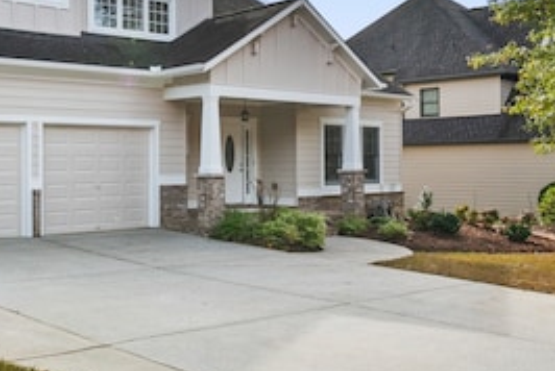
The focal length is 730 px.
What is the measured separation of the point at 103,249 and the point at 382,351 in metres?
6.52

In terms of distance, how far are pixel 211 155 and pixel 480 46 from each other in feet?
50.6

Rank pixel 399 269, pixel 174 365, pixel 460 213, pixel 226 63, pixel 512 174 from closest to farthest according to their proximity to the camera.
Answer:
pixel 174 365, pixel 399 269, pixel 226 63, pixel 460 213, pixel 512 174

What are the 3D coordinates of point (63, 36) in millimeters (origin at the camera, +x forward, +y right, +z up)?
(13853, -4201, 2934)

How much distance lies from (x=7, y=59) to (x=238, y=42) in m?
4.32

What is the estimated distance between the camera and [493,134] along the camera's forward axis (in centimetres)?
2543

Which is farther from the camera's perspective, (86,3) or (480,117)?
(480,117)

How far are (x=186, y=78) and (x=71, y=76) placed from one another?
2.27 m

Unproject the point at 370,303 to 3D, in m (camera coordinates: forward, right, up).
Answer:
(8.58, 0.99, -1.30)

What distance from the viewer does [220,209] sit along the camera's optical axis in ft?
46.4

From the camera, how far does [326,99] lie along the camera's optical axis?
625 inches

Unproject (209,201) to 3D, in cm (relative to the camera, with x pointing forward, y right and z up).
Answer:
(1394, -131, -28)

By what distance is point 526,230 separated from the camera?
16.4 m

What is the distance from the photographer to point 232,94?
1401 cm

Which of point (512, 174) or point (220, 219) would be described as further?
point (512, 174)

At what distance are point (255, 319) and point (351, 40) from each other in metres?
24.9

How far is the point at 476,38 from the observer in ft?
87.9

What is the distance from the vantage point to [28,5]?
1337 cm

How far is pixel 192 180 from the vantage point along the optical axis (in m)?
15.4

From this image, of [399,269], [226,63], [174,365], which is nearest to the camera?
[174,365]

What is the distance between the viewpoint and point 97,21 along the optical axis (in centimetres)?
1468

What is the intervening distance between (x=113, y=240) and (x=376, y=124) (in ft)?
29.5

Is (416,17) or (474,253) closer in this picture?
(474,253)
